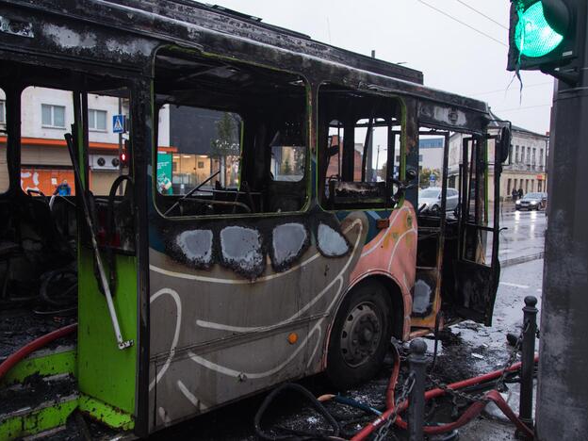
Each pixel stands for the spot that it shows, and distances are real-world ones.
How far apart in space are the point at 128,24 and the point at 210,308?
1.87m

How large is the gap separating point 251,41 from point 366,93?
58.2 inches

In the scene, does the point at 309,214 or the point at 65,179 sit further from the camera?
the point at 65,179

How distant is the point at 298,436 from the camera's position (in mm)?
3962

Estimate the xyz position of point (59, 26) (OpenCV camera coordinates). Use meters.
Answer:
(-1.24, -1.03, 2.78)

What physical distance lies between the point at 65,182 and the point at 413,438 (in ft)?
12.8

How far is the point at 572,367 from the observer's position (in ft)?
11.4

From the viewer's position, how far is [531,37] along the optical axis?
3.39 meters

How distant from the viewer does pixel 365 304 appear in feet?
16.6

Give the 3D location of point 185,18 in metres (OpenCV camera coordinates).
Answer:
(-0.89, -1.64, 4.30)

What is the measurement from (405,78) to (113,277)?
164 inches

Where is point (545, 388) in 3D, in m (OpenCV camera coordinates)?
(1.66, 1.12, 3.62)

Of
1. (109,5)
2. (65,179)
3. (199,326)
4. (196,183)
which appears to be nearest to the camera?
(109,5)

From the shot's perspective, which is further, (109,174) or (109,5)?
(109,174)

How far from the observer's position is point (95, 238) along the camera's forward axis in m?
3.27

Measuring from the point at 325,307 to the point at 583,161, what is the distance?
7.25 feet

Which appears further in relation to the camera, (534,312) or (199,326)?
(534,312)

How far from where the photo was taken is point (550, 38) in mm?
3337

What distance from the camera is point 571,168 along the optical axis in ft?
11.3

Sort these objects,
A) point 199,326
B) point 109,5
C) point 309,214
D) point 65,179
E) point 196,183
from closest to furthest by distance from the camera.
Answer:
point 109,5 → point 199,326 → point 309,214 → point 65,179 → point 196,183

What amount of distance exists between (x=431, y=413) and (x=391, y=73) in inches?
140

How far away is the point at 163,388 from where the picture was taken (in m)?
3.34

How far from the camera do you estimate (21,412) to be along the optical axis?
125 inches
